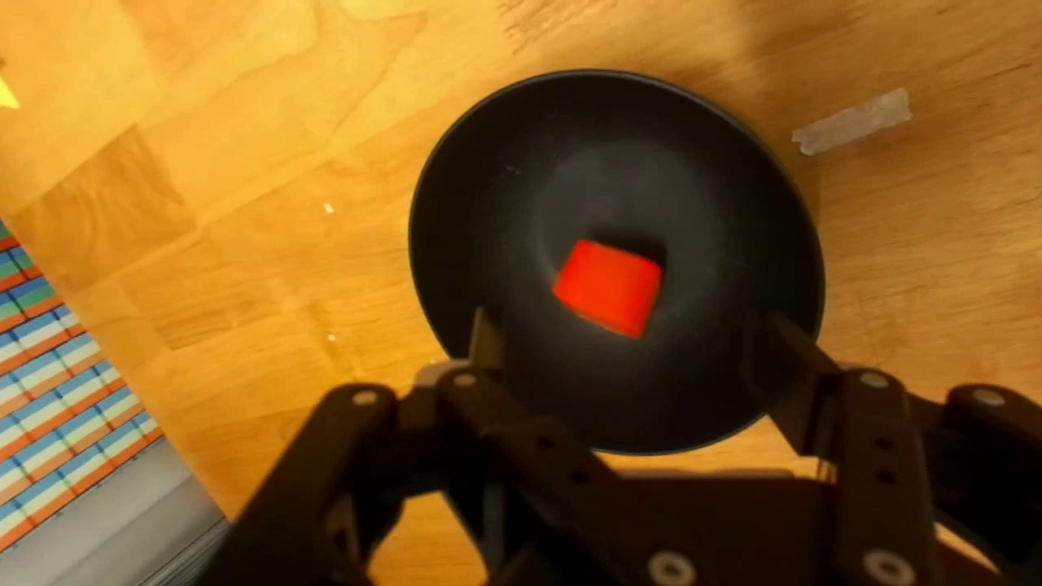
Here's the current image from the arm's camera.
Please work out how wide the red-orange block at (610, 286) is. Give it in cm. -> Close to 4.3 cm.
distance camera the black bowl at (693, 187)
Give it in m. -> It's 0.273 m away.
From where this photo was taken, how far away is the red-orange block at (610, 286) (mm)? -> Maybe 253 mm.
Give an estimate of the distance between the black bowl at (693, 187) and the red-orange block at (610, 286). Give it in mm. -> Approximately 64 mm.
